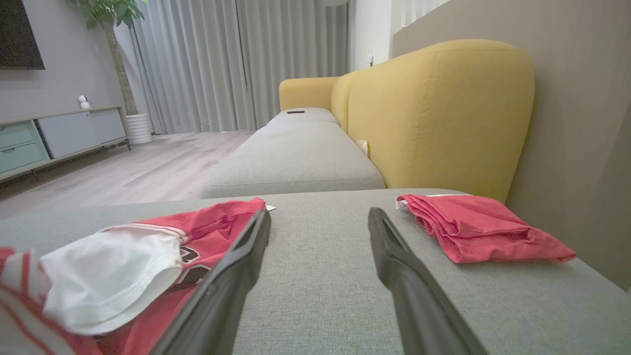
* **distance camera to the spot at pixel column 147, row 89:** 351.7 cm
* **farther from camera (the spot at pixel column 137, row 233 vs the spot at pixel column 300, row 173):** the spot at pixel column 300, row 173
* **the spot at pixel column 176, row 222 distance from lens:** 27.5 cm
